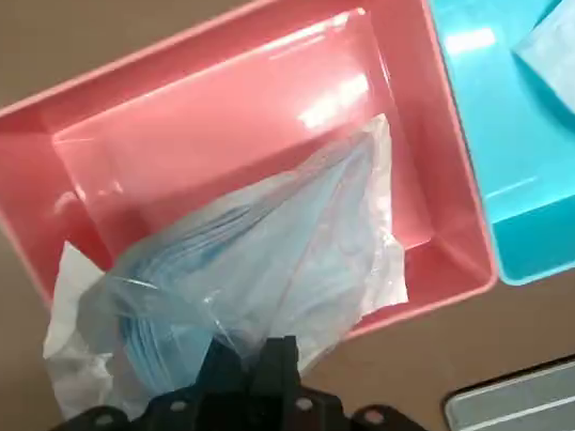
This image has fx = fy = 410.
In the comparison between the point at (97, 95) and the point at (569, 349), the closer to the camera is the point at (97, 95).
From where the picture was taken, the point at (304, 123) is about 15.1in away.
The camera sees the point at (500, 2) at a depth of 14.3in.
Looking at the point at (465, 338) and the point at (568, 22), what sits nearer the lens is the point at (568, 22).
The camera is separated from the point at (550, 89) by 14.9in.
